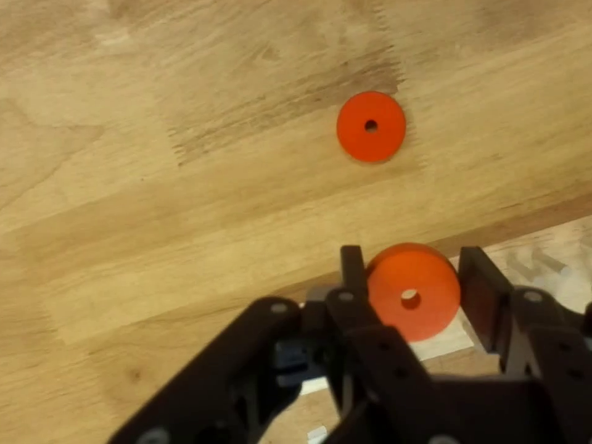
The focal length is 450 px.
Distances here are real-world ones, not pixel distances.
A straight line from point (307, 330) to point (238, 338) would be 20 millimetres long.
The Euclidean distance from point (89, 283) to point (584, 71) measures 307 millimetres.
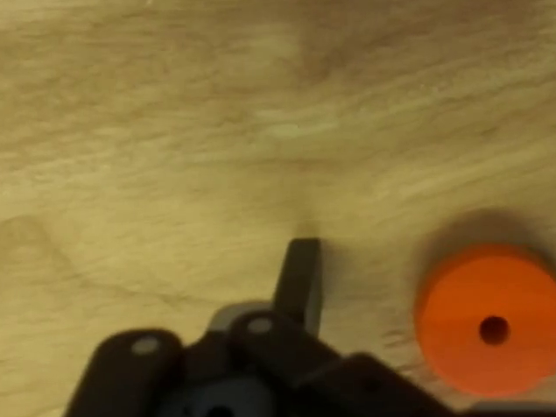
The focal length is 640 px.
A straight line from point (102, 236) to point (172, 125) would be 34 millimetres long.
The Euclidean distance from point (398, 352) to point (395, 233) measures 31 millimetres.
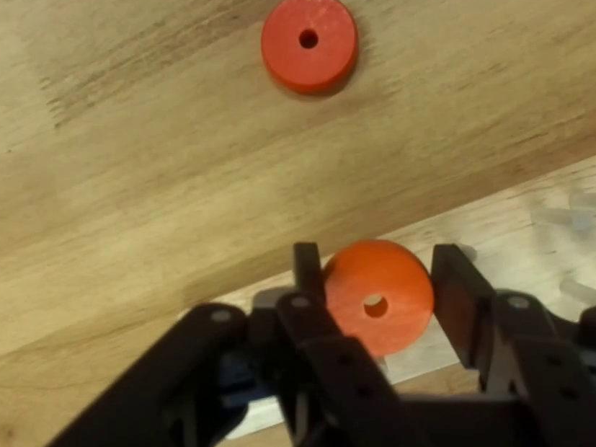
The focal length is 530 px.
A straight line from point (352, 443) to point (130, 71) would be 186 millimetres long.
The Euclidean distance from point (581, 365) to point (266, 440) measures 150 millimetres.
